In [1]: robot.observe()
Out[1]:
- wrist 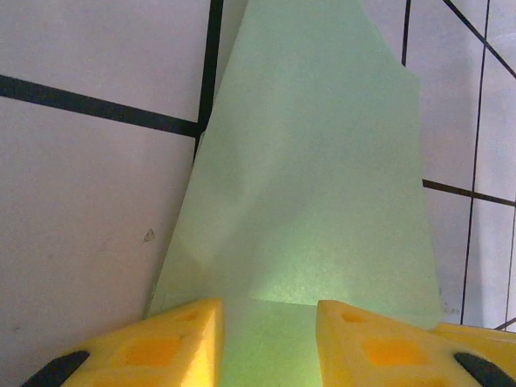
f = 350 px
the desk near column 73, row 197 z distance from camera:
7.4 cm.
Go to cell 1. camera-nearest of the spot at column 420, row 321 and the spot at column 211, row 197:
The spot at column 211, row 197.
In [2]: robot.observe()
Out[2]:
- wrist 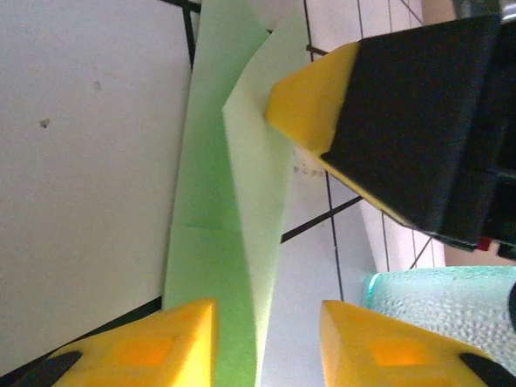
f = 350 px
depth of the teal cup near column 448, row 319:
20.8 cm.
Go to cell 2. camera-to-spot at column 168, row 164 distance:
11.6 cm.
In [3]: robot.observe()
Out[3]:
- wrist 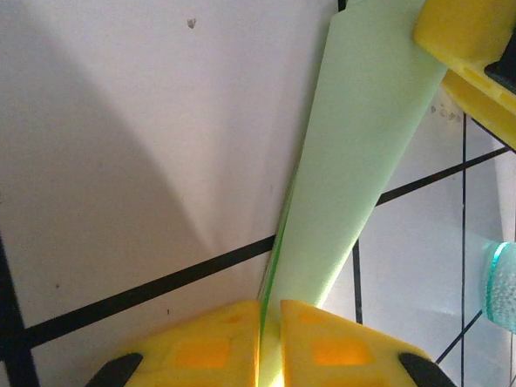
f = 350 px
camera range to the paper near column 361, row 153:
10.4 cm.
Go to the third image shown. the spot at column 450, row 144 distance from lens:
16.8 cm.
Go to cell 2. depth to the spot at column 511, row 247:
11.2 cm.
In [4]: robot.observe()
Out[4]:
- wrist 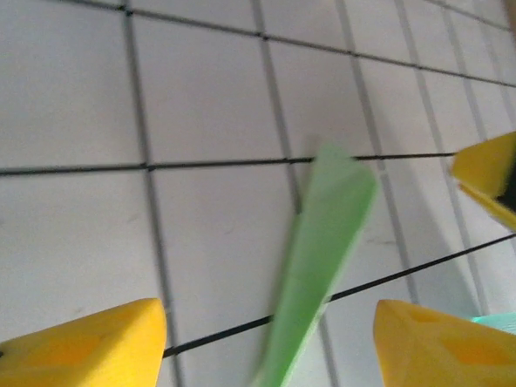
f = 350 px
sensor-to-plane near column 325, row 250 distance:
24.6 cm.
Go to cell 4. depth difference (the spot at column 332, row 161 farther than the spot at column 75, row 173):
9.4 cm.
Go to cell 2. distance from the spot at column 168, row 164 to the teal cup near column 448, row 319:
19.3 cm.
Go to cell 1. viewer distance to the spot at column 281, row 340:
11.5 cm.
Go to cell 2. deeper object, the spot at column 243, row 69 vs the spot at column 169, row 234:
The spot at column 243, row 69.
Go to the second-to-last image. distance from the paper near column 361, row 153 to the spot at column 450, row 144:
9.2 cm.
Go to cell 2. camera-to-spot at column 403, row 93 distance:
9.1 cm.
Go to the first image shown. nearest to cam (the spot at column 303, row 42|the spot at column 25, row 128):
The spot at column 25, row 128.
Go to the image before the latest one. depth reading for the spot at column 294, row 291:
10.2 cm.
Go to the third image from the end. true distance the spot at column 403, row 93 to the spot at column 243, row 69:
7.8 cm.
